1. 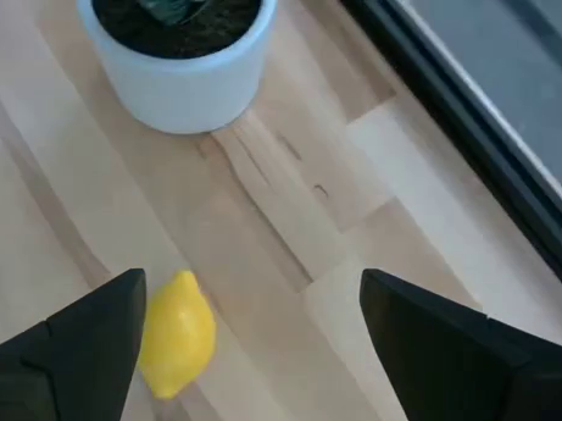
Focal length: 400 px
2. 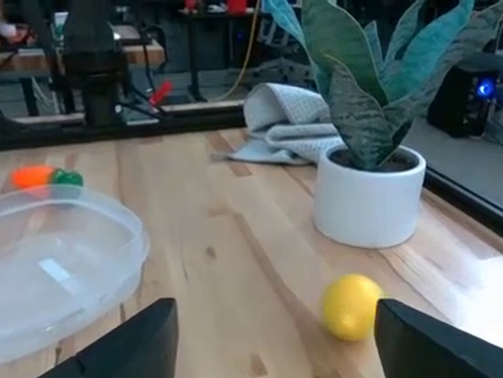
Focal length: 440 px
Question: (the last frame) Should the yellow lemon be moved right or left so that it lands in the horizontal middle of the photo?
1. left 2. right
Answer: 1

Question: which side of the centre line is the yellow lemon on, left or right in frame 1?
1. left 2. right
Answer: 1

